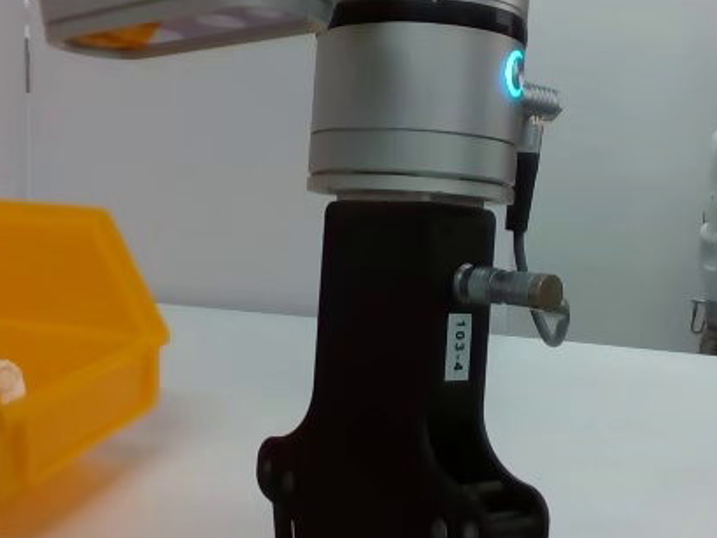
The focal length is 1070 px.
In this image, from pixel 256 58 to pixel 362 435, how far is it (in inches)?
24.63

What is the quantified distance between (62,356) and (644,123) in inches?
83.97

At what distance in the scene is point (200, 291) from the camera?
880mm

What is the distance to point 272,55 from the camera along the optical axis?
0.83 m

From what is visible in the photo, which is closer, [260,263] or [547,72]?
[260,263]

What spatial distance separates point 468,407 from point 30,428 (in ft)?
0.73

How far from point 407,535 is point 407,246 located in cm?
6.7

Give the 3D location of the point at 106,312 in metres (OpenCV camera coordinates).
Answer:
(-0.124, 0.022, 0.524)

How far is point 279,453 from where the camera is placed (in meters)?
0.27

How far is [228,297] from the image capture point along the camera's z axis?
875 mm

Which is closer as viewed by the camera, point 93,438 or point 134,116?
point 93,438

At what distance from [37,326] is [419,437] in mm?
336

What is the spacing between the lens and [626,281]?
99.95 inches

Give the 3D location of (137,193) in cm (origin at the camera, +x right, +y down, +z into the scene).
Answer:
(-18.2, -6.2, 87.7)

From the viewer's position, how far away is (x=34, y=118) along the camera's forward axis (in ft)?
2.90

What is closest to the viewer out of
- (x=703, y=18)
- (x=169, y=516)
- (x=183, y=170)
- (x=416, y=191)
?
(x=416, y=191)

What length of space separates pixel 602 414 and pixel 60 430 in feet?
1.07

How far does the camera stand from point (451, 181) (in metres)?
0.24

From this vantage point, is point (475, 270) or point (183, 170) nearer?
point (475, 270)

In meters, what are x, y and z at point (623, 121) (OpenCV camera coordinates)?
(0.609, -0.340, 2.478)

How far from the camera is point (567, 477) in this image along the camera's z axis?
53.0 centimetres

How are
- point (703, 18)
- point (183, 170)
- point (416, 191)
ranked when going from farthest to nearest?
point (703, 18)
point (183, 170)
point (416, 191)

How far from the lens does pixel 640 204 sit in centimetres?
250.0
